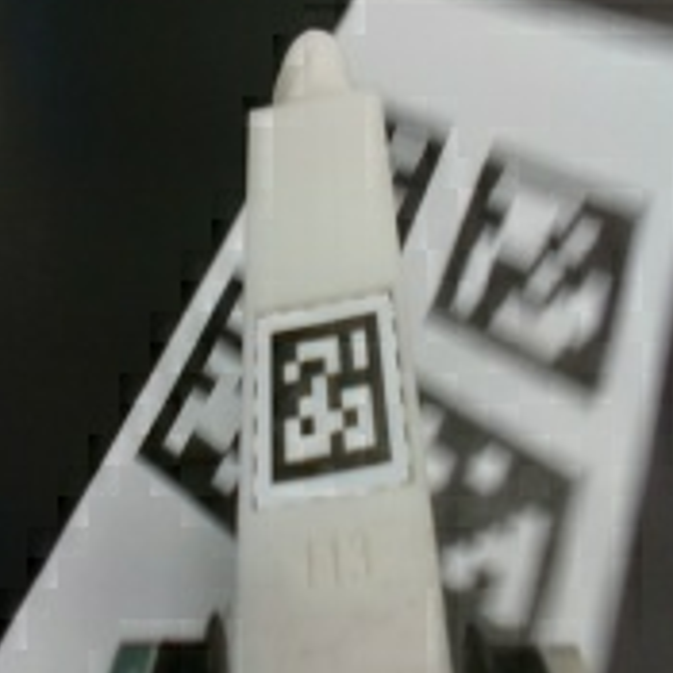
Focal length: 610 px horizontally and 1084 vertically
Q1. Which sits in front relative to the camera, the spot at pixel (255, 440) or the spot at pixel (101, 324)?
a. the spot at pixel (101, 324) b. the spot at pixel (255, 440)
A1. b

Q2. Using depth, how far is the spot at pixel (444, 51) from the spot at pixel (63, 67)?
a. 11 in b. 7 in
A2. b

Q3. What distance separates the spot at pixel (21, 282) from the camera?
a. 18 in b. 37 in c. 76 in d. 9 in
A3. d

Q4. What's the distance from my viewpoint to the spot at pixel (540, 474)?
a. 4 in b. 6 in
A4. b

Q5. distance camera the spot at pixel (63, 67)
a. 3 in b. 11 in c. 6 in d. 2 in
A5. b

Q6. Distance, the spot at pixel (540, 474) to the spot at pixel (21, 282)?
a. 4 in b. 20 in c. 7 in d. 12 in
A6. c

